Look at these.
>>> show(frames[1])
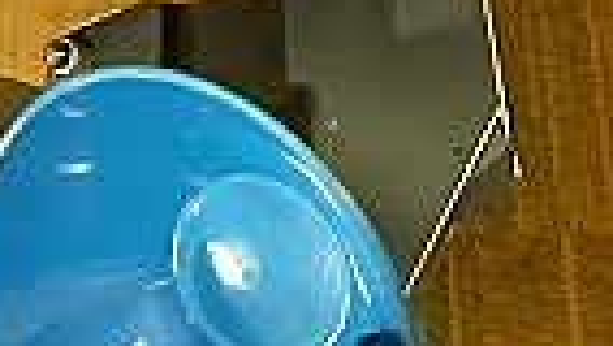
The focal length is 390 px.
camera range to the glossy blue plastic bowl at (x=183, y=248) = 20 cm.
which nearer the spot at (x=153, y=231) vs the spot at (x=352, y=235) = The spot at (x=352, y=235).
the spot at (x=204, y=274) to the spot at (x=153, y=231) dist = 3 cm.
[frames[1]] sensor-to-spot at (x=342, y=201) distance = 11 cm.
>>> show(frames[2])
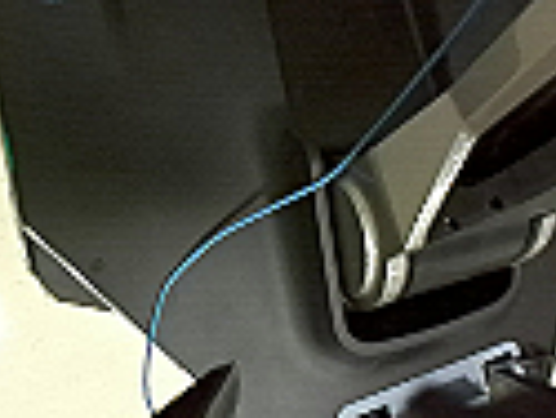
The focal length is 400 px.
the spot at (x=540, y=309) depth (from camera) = 43 cm.
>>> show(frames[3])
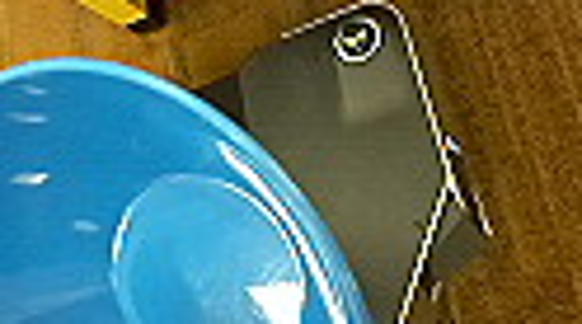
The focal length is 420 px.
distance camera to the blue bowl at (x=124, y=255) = 19 cm.
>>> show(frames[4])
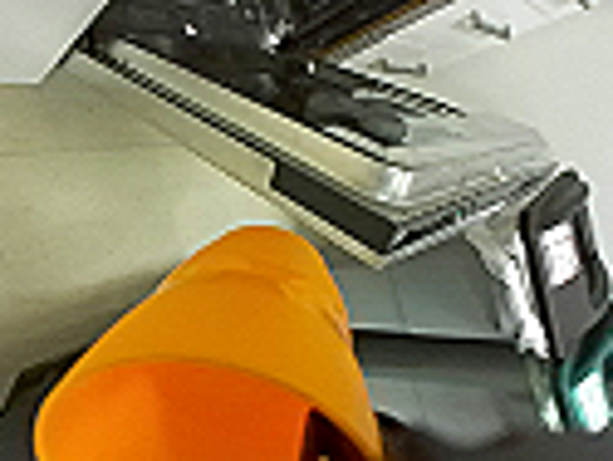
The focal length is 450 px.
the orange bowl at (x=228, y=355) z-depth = 11 cm.
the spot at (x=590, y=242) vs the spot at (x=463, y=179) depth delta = 68 cm.
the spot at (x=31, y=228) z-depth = 80 cm.
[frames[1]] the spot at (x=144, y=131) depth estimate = 16 cm.
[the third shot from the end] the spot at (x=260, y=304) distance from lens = 34 cm.
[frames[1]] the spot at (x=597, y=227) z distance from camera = 61 cm.
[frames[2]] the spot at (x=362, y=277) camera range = 31 cm.
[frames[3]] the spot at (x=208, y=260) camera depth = 18 cm.
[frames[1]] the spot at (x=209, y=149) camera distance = 17 cm.
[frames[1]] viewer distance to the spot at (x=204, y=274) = 20 cm.
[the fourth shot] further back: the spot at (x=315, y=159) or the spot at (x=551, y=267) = The spot at (x=551, y=267).
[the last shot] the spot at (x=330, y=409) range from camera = 11 cm.
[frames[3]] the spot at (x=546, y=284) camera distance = 68 cm.
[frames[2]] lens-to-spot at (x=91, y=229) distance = 32 cm.
